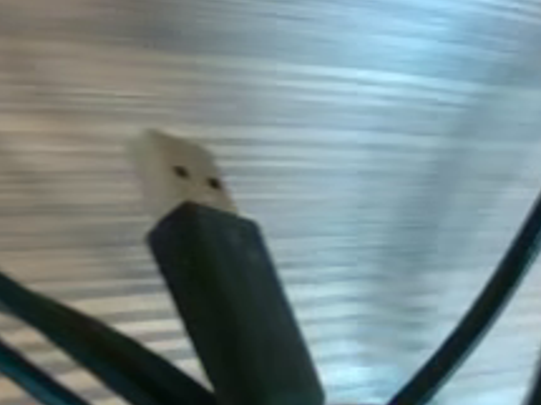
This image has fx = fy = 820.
How far from the camera would you say the surface at 499,255 is? I need it in meters. Just the number.
0.203

closer to camera: the surface at 295,235 or the surface at 18,323?
surface at 18,323

What is the depth value of the surface at 376,21? I need it in meters. Just the number.
0.163

Camera distance of the surface at 129,197? I need it in meters. Just the number.
0.151

What's the range from the camera to the surface at 66,167? I need it in meters. Just the number.
0.144

depth of the surface at 96,99
I need it in meters. Just the number.
0.142

If you measured straight from the surface at 499,255 to the surface at 376,21 with a ruler, what would you get? I need it in meters. Just the number.
0.072

